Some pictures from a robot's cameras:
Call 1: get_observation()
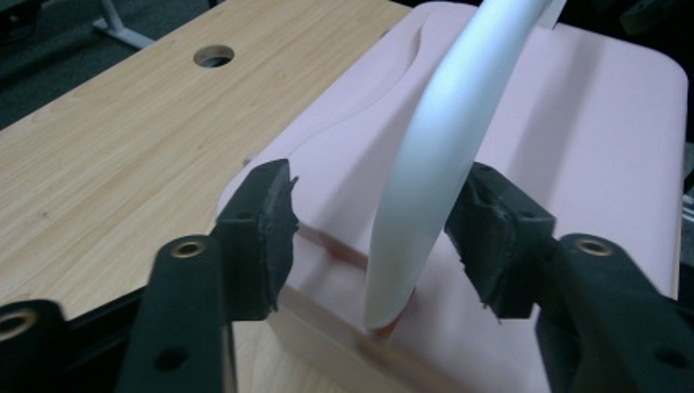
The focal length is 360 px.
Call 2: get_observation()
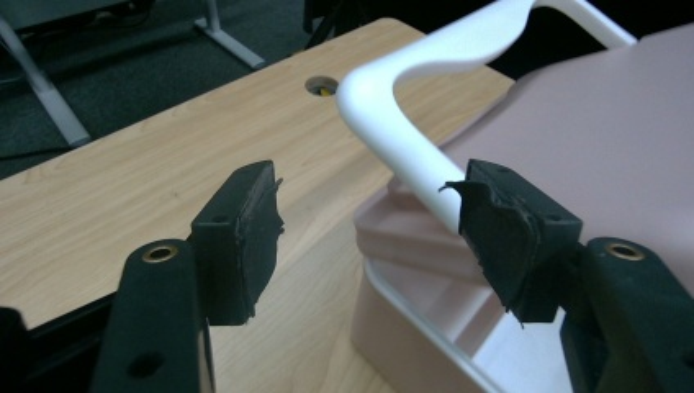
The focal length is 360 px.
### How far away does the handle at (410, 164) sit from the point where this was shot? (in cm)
12.7 centimetres.

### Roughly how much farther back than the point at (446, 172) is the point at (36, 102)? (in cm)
125.4 centimetres.

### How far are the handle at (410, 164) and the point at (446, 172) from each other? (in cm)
1.4 centimetres.

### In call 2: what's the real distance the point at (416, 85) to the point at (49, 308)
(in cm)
49.2 centimetres.

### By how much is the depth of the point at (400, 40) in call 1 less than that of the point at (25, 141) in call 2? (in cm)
101.5 centimetres.

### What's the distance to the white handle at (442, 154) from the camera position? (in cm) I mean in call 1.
7.6 centimetres.

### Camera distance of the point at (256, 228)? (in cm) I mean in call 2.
8.7 centimetres.

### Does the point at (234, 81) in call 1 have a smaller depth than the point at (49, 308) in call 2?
No.

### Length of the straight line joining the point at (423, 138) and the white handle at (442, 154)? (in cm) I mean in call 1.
0.5 centimetres.

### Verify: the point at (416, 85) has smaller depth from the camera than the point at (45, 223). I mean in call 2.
No.

